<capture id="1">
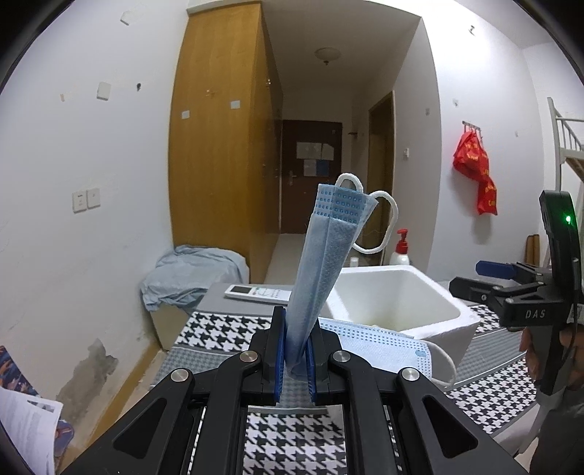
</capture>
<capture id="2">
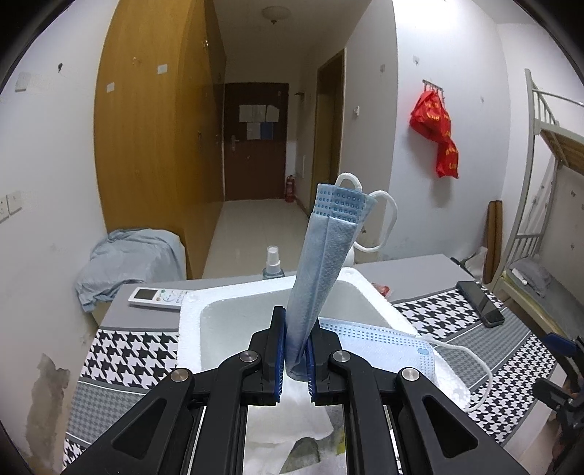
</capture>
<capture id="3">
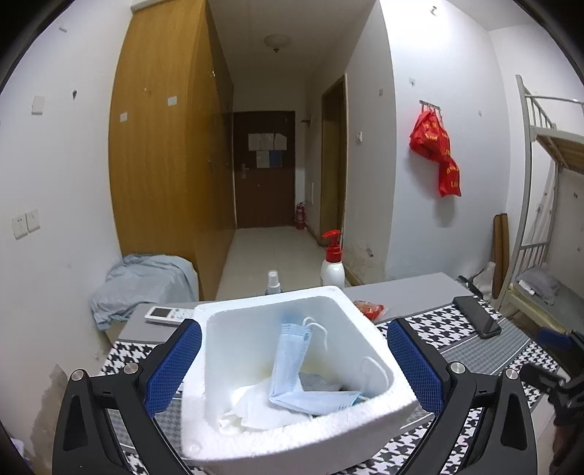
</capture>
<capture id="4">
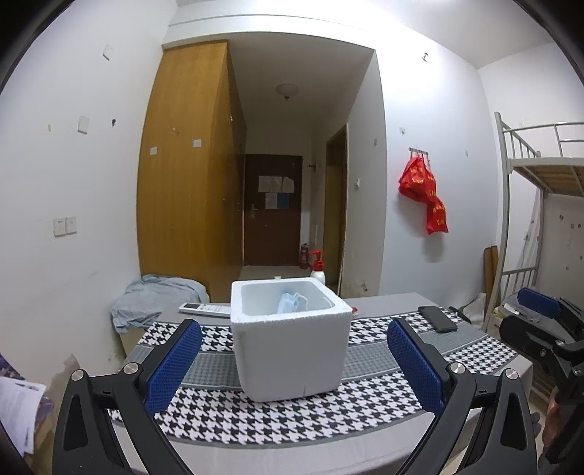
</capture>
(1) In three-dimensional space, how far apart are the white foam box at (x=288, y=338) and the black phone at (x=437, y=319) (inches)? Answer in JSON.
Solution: {"estimate_in": 20}
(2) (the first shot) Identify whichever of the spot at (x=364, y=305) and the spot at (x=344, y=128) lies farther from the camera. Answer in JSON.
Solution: {"estimate": "spot at (x=344, y=128)"}
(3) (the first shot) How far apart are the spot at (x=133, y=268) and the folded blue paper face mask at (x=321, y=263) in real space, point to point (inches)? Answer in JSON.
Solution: {"estimate_in": 51}
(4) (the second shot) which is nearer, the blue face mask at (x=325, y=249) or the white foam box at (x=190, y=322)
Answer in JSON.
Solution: {"estimate": "blue face mask"}
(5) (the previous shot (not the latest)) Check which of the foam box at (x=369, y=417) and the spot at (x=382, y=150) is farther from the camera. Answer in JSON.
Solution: {"estimate": "spot at (x=382, y=150)"}
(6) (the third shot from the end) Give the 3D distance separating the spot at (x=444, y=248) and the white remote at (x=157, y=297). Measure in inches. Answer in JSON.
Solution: {"estimate_in": 79}
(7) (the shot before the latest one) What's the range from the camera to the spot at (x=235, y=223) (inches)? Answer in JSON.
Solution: {"estimate_in": 149}
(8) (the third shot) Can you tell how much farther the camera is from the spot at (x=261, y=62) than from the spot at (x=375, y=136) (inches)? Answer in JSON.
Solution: {"estimate_in": 31}
